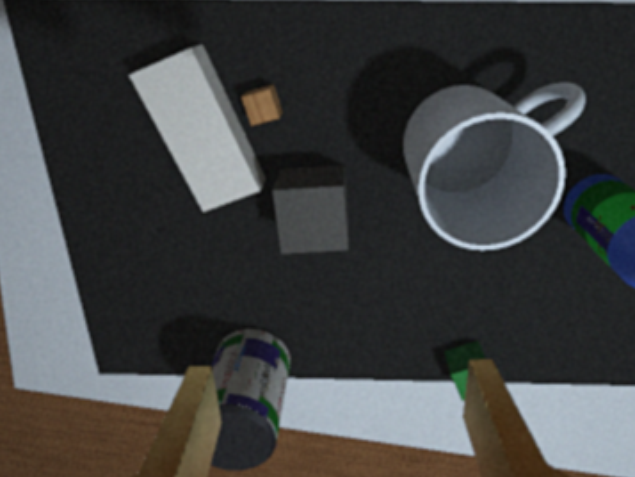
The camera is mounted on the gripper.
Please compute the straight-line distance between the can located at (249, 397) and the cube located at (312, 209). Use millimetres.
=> 164 mm
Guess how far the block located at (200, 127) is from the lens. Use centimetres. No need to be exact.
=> 38 cm
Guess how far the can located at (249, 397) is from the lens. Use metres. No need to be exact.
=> 0.41 m
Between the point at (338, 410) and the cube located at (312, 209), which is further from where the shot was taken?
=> the point at (338, 410)
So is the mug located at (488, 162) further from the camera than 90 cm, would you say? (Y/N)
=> N
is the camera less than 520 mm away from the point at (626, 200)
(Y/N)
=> Y
